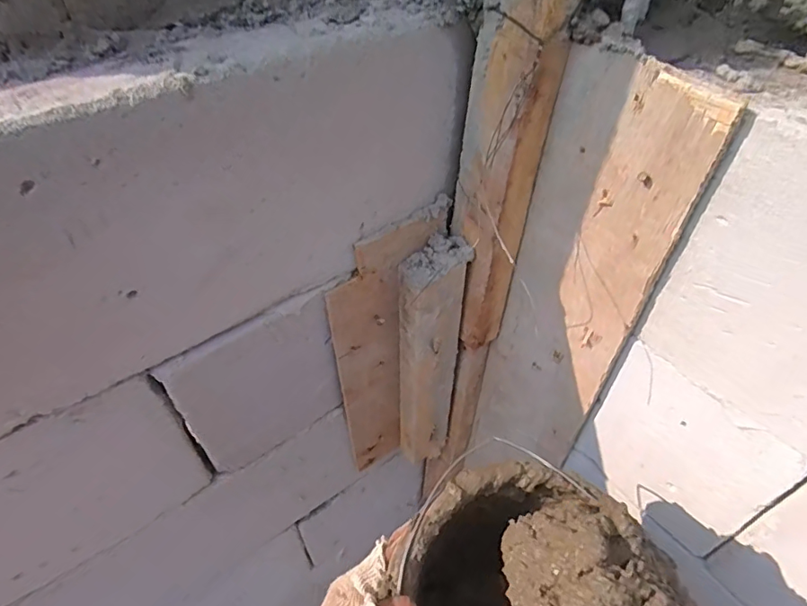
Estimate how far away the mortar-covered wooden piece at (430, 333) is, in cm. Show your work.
Opposite edges: (442, 234), (410, 460)
True span ≈ 26.8 cm
Span in pixels = √((442 − 410)² + (460 − 234)²) = 228 px
Focal length ≈ 510 px
Depth = focal length × true span ÷ span in pixels = 510 × 26.8 ÷ 228 = 59.9 cm
